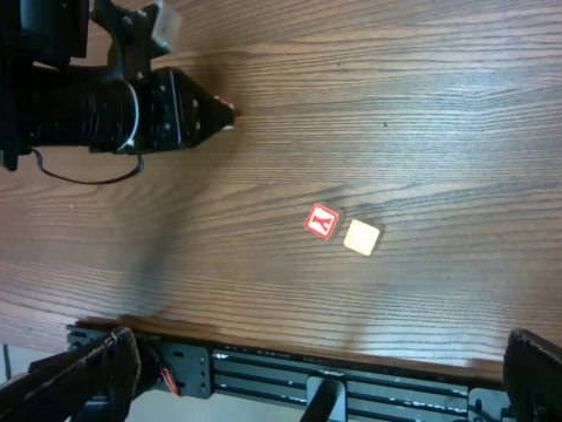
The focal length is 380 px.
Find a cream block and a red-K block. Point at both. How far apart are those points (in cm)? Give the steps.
Cream block: at (360, 238), depth ≈ 39.2 cm
Red-K block: at (322, 220), depth ≈ 40.6 cm
Offset across the image ≈ 4.2 cm
Depth offset = 40.6 - 39.2 = 1.4 cm
Straight-line distance = sqrt(offset across the image^2 + depth offset^2) = sqrt(4.2^2 + 1.4^2) = 4.4 cm
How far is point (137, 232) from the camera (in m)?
0.521
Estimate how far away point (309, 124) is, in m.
0.429
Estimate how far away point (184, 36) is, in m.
0.470
